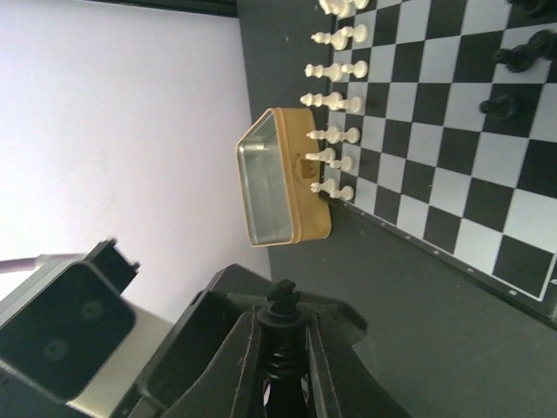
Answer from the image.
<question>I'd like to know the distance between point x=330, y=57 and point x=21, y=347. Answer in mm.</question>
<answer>Close to 376 millimeters.</answer>
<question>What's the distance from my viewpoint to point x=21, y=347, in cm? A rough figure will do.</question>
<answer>Roughly 12 centimeters.</answer>
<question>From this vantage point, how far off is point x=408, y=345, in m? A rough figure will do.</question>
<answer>That's 0.34 meters.</answer>
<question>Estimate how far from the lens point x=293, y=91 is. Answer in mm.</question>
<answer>I'd say 502 millimeters.</answer>
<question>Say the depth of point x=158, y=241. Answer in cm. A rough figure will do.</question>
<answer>Close to 66 centimeters.</answer>
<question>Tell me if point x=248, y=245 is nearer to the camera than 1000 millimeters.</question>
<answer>yes</answer>
